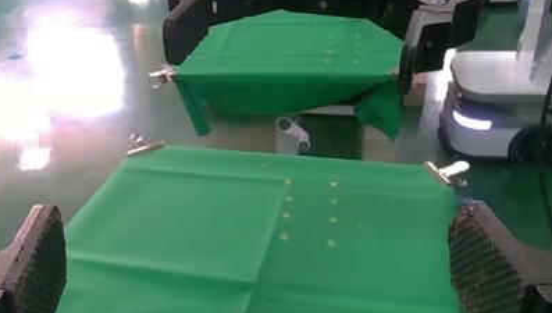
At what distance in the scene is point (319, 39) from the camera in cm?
167.9

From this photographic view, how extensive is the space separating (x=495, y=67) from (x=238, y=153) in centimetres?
156.6

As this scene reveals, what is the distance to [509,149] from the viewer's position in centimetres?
232.3

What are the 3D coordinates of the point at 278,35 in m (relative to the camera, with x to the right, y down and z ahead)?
(0.004, -0.333, 1.704)

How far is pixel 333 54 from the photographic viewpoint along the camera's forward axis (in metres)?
1.582

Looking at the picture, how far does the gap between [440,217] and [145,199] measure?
0.469 metres

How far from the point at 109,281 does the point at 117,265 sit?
3.8 cm

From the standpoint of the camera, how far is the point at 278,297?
2.620 ft

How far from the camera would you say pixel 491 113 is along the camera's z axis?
228.4 cm

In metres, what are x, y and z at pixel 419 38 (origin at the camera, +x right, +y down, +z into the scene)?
(0.058, -0.049, 0.260)

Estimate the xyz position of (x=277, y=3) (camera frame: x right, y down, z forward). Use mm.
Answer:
(0, -84, 338)

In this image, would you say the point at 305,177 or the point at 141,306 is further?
the point at 305,177

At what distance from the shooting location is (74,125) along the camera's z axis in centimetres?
270.7

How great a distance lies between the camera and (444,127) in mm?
2487

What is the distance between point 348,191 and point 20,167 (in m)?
1.786

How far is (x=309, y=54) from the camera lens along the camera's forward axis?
5.183 ft

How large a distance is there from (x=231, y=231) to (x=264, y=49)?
0.792 meters

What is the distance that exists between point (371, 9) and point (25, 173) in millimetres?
2280

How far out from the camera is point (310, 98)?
1503 millimetres
